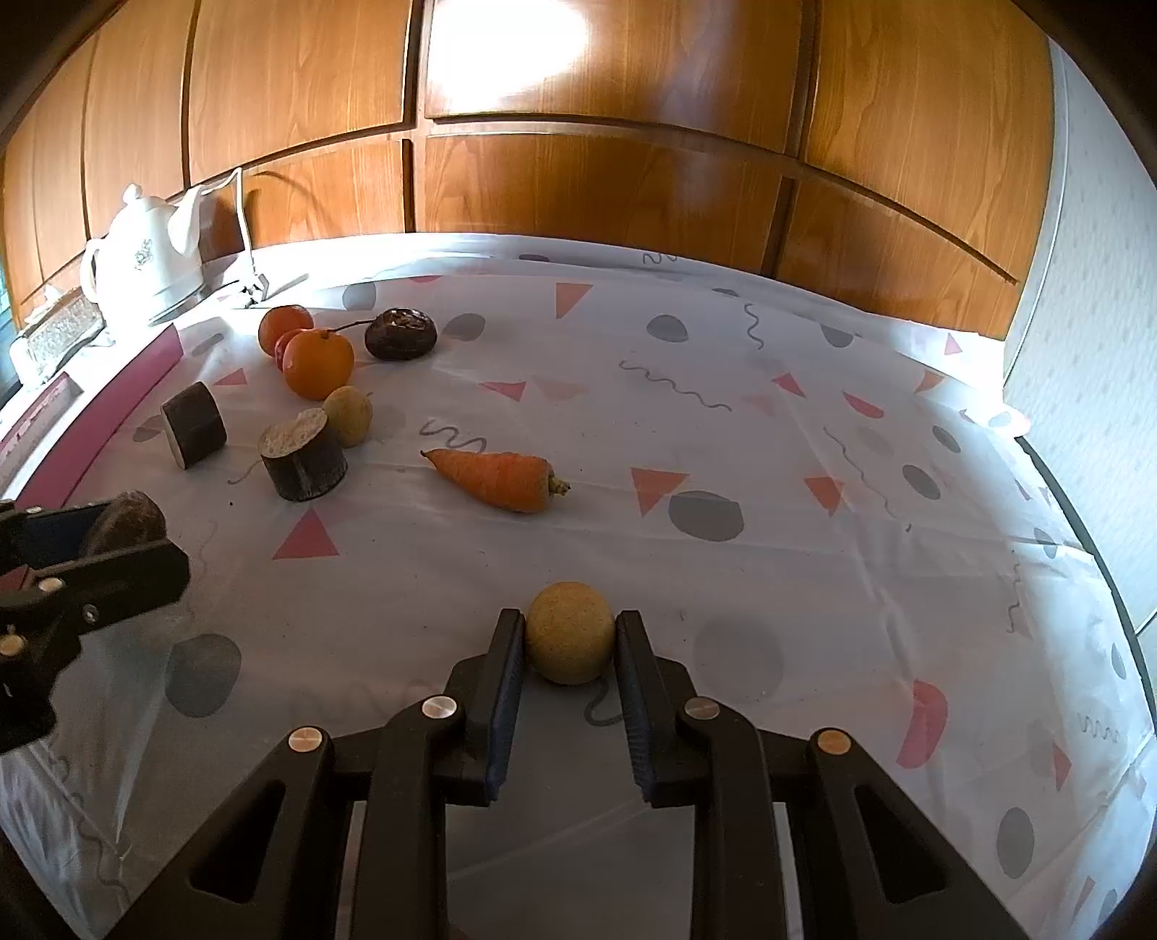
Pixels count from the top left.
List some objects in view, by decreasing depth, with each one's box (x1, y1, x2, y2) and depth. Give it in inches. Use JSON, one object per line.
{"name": "dark cylindrical vegetable piece", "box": [364, 307, 437, 361], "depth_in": 9.1}
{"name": "orange carrot", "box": [421, 448, 569, 513], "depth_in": 6.0}
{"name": "dark cylindrical vegetable piece", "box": [259, 409, 347, 502], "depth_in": 5.6}

